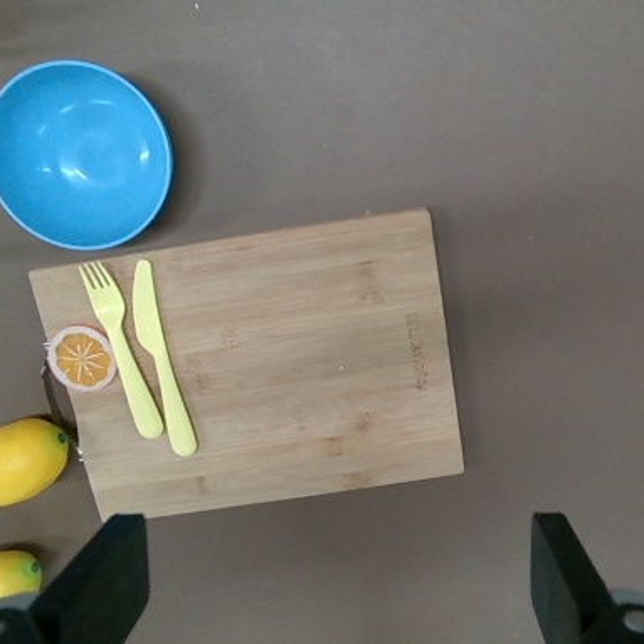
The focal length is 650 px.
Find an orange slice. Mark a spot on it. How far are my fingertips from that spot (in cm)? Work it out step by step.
Where the fingertips would meet: at (341, 527), depth ≈ 16.4 cm
Orange slice: at (79, 350), depth ≈ 53.9 cm
Ahead = object depth − fingertip depth = 53.9 − 16.4 = 37.5 cm
Right of the fingertips ≈ -24.0 cm
Down from the fingertips ≈ -0.5 cm
Distance = √(ahead² + right² + down²) = √(37.5² + (-24.0)² + (-0.5)²) = 44.5 cm
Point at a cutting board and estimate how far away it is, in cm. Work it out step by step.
Position in the image: (306, 337)
Opposite edges: (70, 395), (446, 340)
Apparent size = √((446 − 70)² + (395 − 340)²) = 380 px
True size ≈ 32.2 cm
Depth = focal length × true size / apparent size = 650 × 32.2 / 380 = 55.1 cm
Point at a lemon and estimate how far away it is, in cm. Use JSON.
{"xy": [19, 458], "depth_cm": 52.7}
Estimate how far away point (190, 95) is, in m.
0.51
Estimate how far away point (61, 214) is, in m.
0.49
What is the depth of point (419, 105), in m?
0.51
